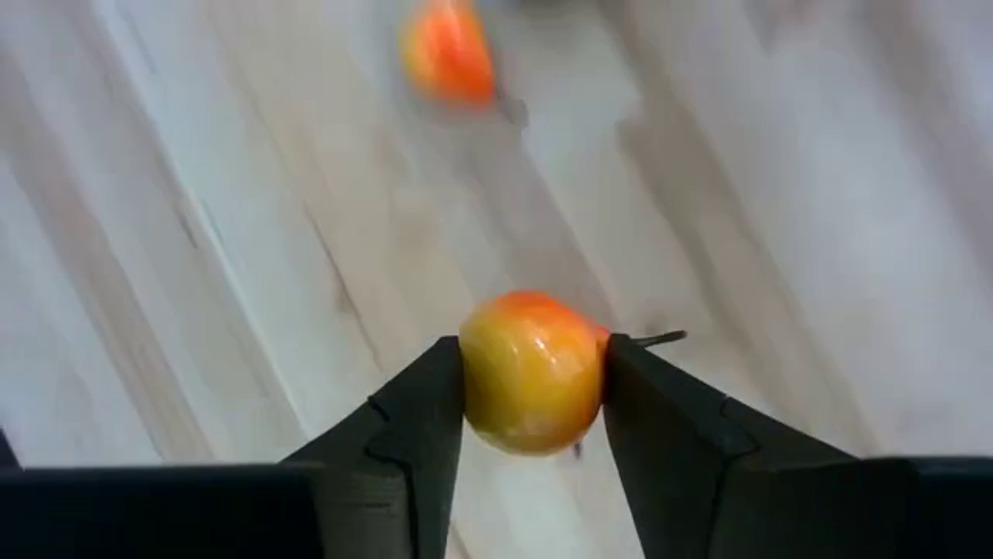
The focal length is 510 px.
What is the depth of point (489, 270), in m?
0.192
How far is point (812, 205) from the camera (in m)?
0.171
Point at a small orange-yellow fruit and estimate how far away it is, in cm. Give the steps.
Location: (532, 347)
Edge pixels: (522, 451), (537, 292)
Size in pixels = sqrt((537 - 522)**2 + (451 - 292)**2) = 160 px
Real size ~ 3.1 cm
Depth = focal length * real size / size in pixels = 510 * 3.1 / 160 = 9.9 cm
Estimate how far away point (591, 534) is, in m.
0.191
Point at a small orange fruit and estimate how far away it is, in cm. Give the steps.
Location: (442, 44)
Edge pixels: (402, 52), (487, 52)
Size in pixels = 487 - 402 = 85 px
Real size ~ 2.9 cm
Depth = focal length * real size / size in pixels = 510 * 2.9 / 85 = 17.4 cm
